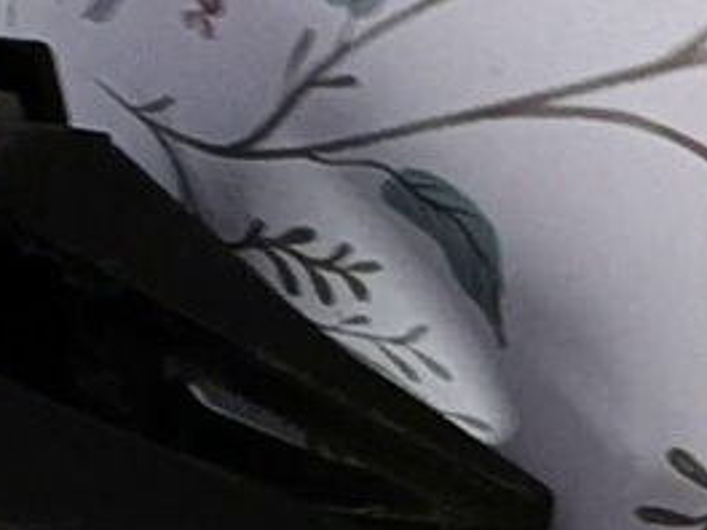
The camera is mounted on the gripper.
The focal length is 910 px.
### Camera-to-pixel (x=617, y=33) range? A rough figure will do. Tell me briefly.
From the viewpoint of this photo, pixel (x=617, y=33) is 4 inches away.

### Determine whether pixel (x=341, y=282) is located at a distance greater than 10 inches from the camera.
No.

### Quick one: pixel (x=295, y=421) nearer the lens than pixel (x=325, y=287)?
Yes.

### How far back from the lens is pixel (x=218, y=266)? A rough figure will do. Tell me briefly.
In camera coordinates, pixel (x=218, y=266) has a depth of 4 inches.

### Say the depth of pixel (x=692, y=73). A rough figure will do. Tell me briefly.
Relative to the camera, pixel (x=692, y=73) sits at a depth of 4 inches.

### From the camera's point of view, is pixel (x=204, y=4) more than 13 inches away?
No.

